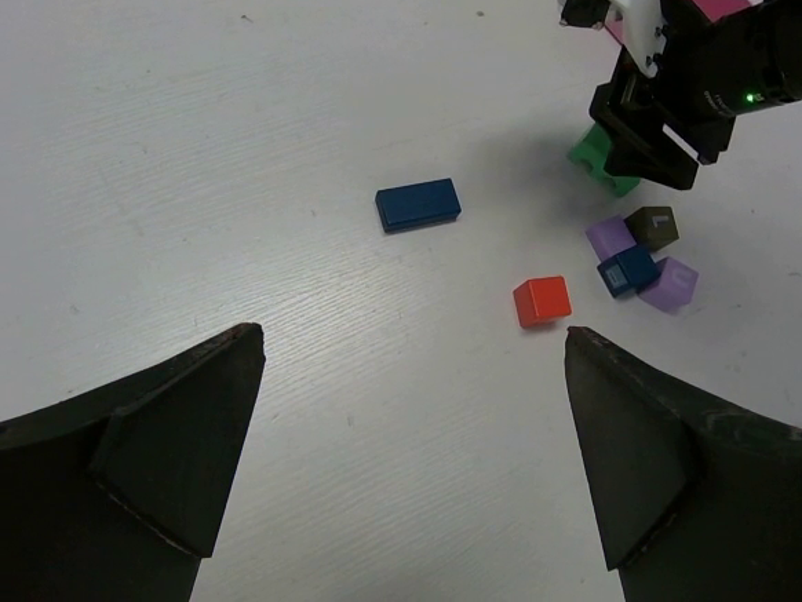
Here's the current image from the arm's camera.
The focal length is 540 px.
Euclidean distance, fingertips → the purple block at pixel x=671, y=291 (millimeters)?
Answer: 331mm
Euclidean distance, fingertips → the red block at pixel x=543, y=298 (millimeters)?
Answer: 256mm
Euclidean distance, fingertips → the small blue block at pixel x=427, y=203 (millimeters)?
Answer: 268mm
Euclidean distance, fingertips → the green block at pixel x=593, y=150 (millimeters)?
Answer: 346mm
